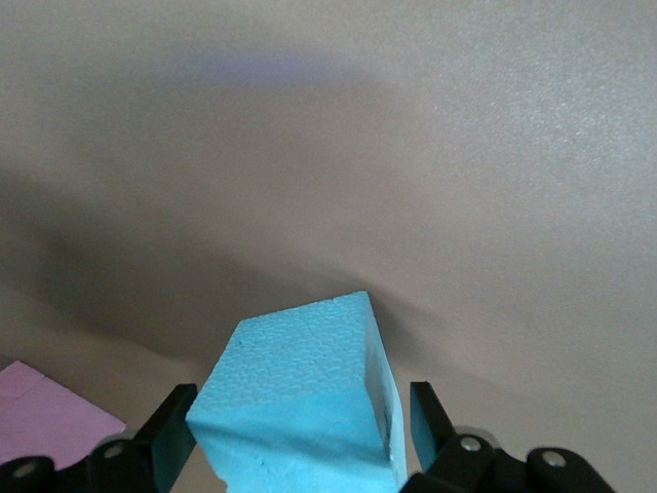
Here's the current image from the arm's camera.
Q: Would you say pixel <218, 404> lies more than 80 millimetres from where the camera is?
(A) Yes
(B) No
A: A
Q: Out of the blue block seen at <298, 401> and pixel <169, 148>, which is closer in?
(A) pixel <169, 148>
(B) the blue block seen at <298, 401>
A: B
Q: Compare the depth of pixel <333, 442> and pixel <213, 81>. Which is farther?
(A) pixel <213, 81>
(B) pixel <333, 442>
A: A
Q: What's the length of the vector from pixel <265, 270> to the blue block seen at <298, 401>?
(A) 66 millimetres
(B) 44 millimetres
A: A
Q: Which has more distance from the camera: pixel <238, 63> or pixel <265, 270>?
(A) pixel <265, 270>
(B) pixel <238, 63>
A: A
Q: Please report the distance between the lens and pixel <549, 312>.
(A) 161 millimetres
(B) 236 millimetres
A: A
